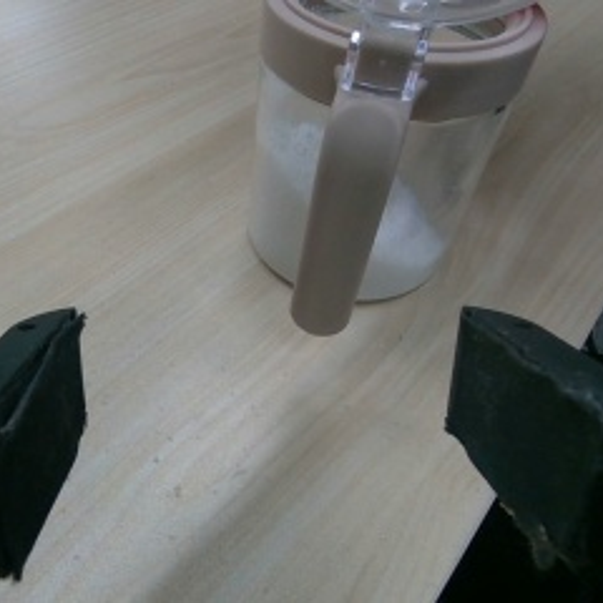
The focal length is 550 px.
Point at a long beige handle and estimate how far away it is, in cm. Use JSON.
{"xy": [368, 119], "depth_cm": 12.1}
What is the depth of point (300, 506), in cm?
15.0
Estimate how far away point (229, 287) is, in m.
0.203
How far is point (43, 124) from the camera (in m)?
0.271
